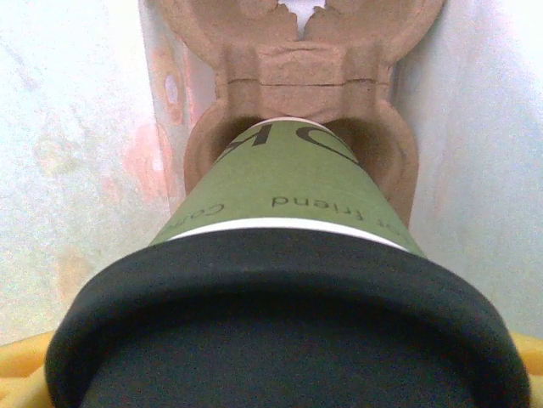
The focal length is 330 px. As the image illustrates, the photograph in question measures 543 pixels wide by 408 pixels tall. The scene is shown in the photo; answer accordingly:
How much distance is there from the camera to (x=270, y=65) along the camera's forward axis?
0.490ft

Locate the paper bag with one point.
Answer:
(75, 169)

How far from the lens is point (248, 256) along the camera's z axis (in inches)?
2.09

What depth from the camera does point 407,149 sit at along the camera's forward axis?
0.17 meters

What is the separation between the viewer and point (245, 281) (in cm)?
5.1

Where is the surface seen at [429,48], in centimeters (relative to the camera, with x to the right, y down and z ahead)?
(7.4, -7.5, 15.4)

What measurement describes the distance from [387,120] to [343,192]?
99mm

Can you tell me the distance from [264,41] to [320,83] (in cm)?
3.1

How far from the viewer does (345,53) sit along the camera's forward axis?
14.7 cm

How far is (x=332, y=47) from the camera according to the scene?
0.15 meters

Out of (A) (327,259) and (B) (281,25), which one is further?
(B) (281,25)

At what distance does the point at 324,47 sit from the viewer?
0.479 ft

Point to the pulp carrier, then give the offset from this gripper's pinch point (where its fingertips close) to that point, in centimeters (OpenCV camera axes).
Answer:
(297, 67), offset (1.0, -9.8, 5.7)

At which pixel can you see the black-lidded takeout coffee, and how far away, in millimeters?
[289,182], 79 millimeters

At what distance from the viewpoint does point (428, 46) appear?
0.15 m

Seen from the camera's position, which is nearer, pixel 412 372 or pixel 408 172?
pixel 412 372

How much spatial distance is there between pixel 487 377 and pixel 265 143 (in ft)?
0.28

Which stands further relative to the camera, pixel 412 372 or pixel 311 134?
pixel 311 134

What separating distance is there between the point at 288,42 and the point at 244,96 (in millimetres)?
30

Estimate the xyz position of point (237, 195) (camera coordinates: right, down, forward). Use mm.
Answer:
(-8, -3, 75)
